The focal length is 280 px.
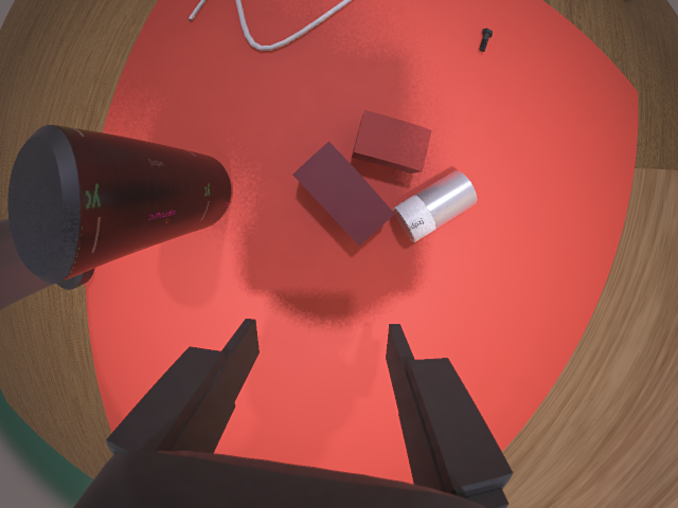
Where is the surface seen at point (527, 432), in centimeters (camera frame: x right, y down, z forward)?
(40.3, 38.3, 40.9)

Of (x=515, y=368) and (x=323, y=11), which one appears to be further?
(x=515, y=368)

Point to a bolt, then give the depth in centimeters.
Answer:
(485, 38), 14.6 centimeters

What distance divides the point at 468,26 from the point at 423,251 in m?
0.187

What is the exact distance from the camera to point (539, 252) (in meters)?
0.191

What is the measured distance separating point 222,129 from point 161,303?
0.147 meters

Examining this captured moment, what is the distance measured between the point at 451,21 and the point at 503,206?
154 millimetres

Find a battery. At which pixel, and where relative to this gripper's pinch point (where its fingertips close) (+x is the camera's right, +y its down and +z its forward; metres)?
[435, 205], offset (0.067, -0.072, 0.022)

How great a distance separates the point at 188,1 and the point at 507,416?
51.8cm

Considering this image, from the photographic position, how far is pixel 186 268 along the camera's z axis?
190mm

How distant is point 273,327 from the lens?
20.1 cm

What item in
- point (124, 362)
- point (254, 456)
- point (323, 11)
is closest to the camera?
point (323, 11)

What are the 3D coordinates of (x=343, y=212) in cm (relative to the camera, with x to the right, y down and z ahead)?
(0.3, -2.3, 15.2)

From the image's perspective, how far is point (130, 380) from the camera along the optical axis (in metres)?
0.217

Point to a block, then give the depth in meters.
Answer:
(343, 193), 0.149 meters

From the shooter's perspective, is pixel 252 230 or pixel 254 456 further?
pixel 254 456

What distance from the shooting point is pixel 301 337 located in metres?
0.203

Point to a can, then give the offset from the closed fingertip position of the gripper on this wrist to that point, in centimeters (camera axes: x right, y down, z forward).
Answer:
(105,198), offset (-6.2, -6.1, -7.3)

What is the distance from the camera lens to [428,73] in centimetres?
16.1

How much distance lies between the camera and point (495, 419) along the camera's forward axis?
23.4 centimetres

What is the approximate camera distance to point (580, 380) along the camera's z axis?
0.342 meters
